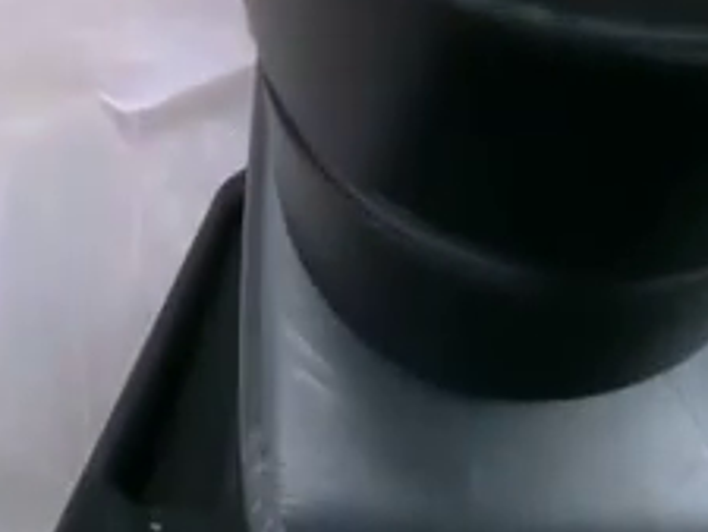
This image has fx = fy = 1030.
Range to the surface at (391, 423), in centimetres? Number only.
7
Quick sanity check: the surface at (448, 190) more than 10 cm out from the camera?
no
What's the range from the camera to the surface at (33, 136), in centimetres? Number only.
18
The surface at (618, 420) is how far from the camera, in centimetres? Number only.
7
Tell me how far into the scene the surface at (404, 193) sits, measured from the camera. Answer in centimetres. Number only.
5
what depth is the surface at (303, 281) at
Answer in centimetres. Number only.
7
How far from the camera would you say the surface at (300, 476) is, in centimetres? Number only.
7
